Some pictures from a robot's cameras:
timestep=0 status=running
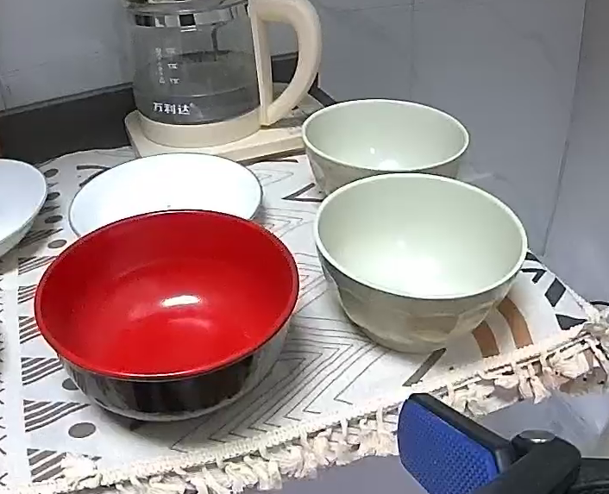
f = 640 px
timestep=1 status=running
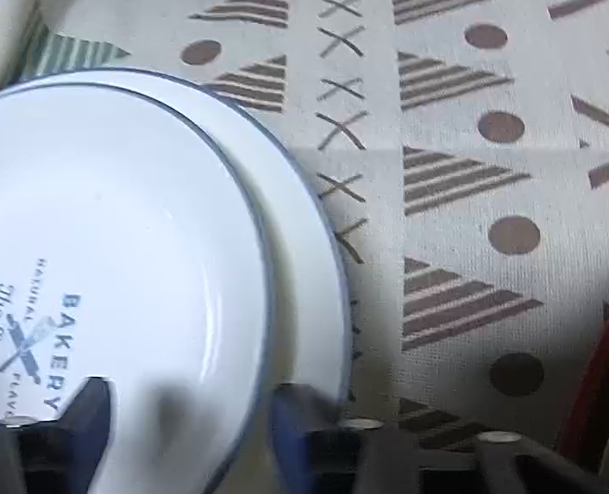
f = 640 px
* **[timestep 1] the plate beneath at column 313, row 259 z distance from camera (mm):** 172
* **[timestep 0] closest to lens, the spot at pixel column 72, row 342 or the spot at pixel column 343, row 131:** spot at pixel column 72, row 342
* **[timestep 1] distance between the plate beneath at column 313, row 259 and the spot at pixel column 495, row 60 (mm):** 132
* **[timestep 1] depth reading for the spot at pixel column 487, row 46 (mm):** 250
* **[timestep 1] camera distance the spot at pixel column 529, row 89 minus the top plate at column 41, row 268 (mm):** 50
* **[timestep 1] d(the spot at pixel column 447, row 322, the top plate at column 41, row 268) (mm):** 131
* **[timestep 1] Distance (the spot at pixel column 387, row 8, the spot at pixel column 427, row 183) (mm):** 89
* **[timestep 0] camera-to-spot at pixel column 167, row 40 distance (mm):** 602
